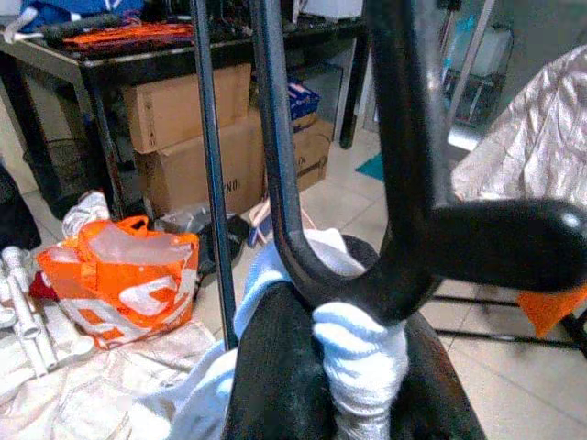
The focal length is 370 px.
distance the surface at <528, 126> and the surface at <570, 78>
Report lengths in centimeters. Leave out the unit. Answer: 11.8
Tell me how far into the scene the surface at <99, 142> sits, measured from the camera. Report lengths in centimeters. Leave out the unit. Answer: 99.7
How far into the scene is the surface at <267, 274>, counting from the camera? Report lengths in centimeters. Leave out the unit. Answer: 8.0
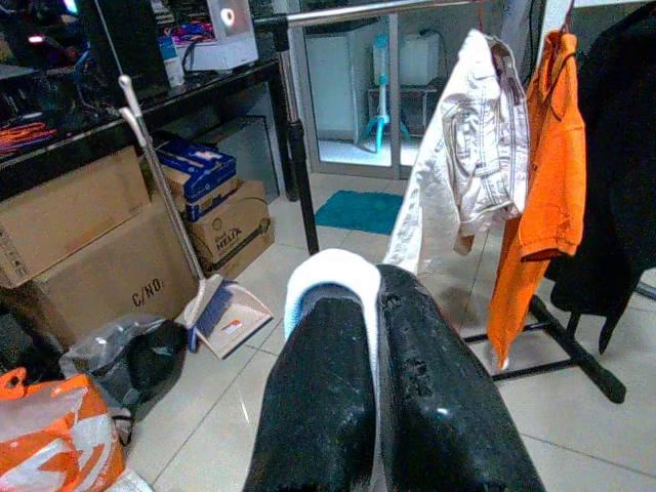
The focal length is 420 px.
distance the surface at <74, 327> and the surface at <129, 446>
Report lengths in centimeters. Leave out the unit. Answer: 34.8
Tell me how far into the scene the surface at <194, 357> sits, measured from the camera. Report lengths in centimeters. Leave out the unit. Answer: 125.7
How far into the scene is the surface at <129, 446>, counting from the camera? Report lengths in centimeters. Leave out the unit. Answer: 103.5
